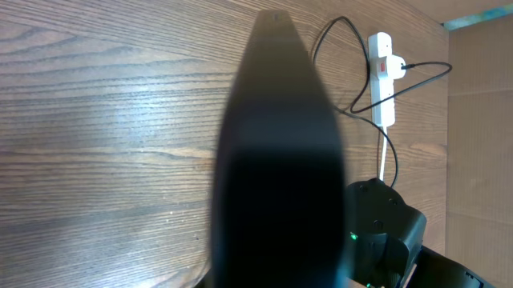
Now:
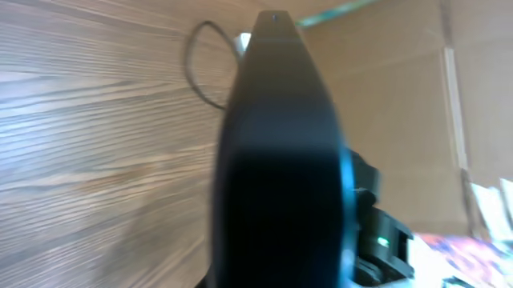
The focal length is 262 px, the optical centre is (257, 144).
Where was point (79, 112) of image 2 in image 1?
[212, 94]
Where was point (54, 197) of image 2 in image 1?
[180, 166]
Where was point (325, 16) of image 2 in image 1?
[486, 16]
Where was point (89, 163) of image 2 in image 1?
[211, 142]
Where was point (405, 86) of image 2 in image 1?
out of view
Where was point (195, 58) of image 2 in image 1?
[323, 54]
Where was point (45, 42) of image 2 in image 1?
[198, 28]
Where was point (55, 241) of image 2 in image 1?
[173, 205]
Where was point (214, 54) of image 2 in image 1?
[342, 53]
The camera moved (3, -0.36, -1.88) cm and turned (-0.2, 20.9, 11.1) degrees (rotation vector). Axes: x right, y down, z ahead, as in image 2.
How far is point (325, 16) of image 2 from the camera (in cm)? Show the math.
Match in image 1: (486, 16)
Lens distortion: small
With the camera's turn undone = (486, 16) rotated by (0.2, -20.9, -11.1) degrees = (333, 13)
Disparity in x = 333 − 325 = 8 px, too small to triangulate
Estimated depth ≈ 96.2 cm
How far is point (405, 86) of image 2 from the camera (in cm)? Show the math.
Match in image 1: out of view, so can't triangulate
Estimated depth ≈ 85.6 cm
